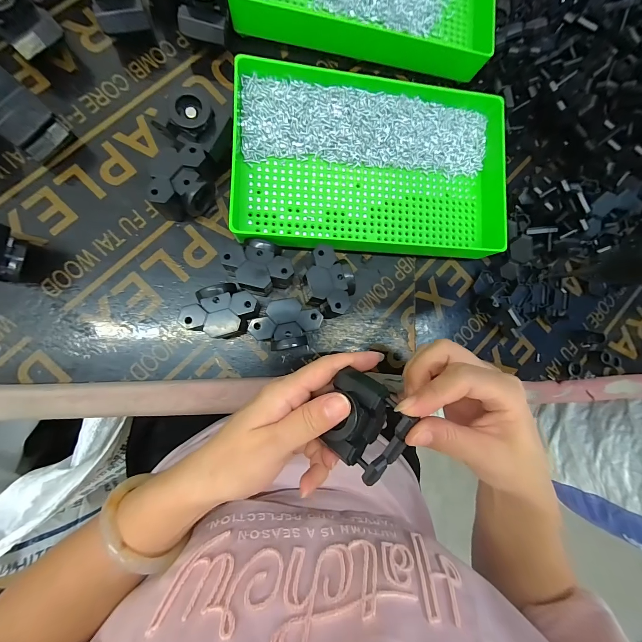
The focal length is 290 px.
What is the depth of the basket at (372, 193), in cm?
26.7
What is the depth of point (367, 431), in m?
0.18
